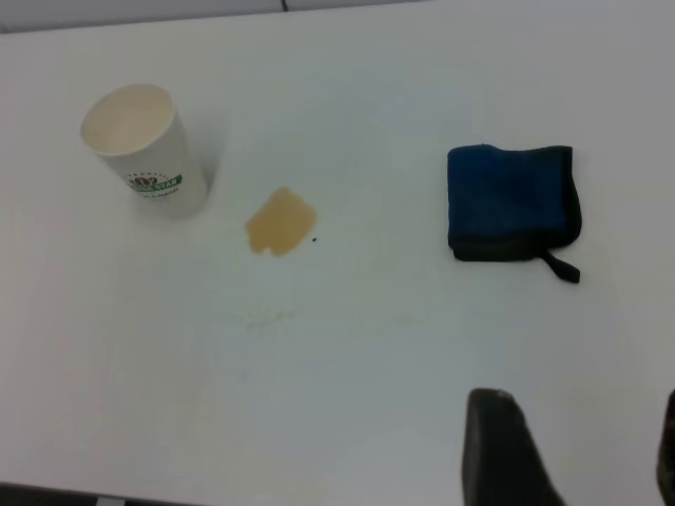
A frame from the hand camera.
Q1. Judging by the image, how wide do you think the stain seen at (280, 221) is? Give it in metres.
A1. ~0.069 m.

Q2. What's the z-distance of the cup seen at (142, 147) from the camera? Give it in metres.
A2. ~0.524 m.

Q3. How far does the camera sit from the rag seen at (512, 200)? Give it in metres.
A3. ~0.561 m.

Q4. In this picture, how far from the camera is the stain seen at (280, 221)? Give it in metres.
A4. ~0.609 m.

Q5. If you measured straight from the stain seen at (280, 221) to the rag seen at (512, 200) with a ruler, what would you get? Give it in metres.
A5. ~0.212 m.

